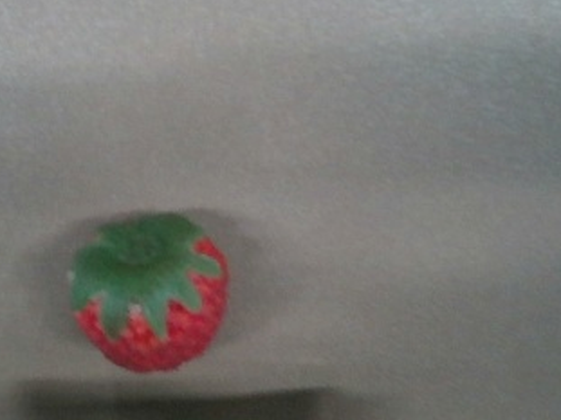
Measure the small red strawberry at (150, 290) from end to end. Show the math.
Physical span ≈ 3.3 cm
Edges: (150, 215), (150, 370)
Span in the image = 370 − 215 = 155 px
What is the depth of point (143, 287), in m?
0.132
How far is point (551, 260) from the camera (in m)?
0.155
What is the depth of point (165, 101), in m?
0.148
